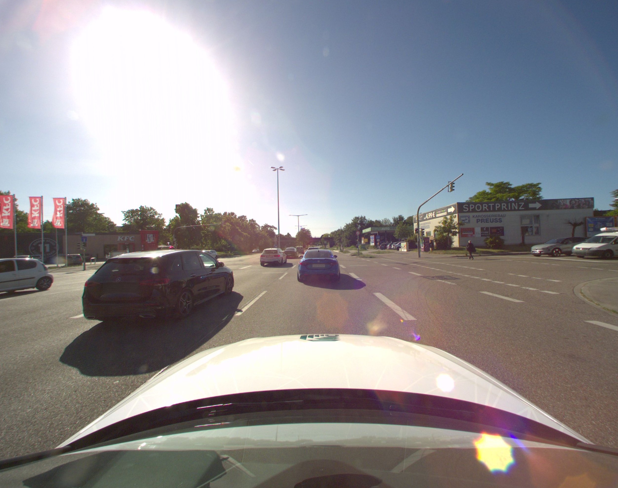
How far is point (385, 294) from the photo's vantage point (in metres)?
7.31

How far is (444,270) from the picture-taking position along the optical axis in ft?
44.7

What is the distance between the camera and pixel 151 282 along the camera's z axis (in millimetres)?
4365

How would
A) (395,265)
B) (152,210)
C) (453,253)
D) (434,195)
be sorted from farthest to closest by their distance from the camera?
1. (152,210)
2. (453,253)
3. (434,195)
4. (395,265)

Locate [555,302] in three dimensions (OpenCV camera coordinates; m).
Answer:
(6.19, 1.46, 5.80)

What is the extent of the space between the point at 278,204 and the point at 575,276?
113 feet

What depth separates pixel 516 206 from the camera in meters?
31.1

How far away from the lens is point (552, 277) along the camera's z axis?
31.6 feet

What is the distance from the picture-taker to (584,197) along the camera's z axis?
31.1 meters

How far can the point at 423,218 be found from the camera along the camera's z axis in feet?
140

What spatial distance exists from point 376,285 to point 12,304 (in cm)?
1156

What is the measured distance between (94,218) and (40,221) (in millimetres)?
46515

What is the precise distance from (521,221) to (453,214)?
10750 mm

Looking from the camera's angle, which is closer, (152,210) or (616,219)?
(616,219)

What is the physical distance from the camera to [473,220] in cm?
3170

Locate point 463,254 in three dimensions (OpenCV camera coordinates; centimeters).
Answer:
(1745, 118, 2644)

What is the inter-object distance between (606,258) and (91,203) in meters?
97.2

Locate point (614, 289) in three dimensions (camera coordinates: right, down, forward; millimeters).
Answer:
(9052, 1349, 6798)

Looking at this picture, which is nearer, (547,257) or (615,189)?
(547,257)

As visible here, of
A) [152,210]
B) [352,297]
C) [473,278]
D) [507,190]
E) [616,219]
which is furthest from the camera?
[152,210]

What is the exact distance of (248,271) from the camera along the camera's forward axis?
15.7m

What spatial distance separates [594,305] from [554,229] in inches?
1460

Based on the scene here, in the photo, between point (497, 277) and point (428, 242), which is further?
point (428, 242)
